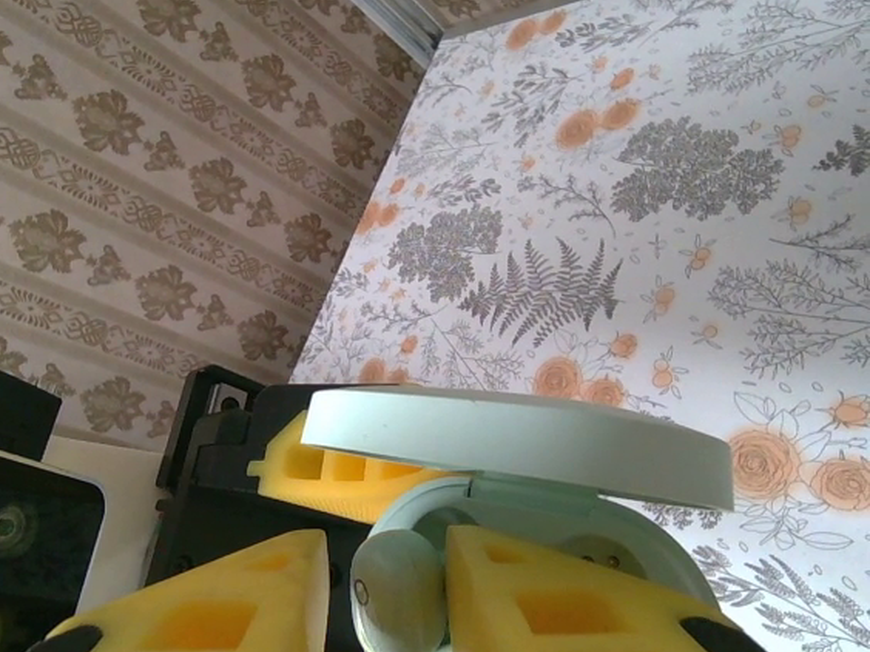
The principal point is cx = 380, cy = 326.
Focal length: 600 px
**Describe the small rounded pale mint earbud's position with the gripper's fingertips as the reference point: three values x, y, z in inches, camera axes x right, y down, z forward.**
(0.1, -0.1, -0.4)

**In the camera frame (x right, y down, z forward), what are the coordinates of the lid if the origin is placed at the point where the gripper's fingertips meet? Use inches.**
(0.9, -0.9, -1.2)

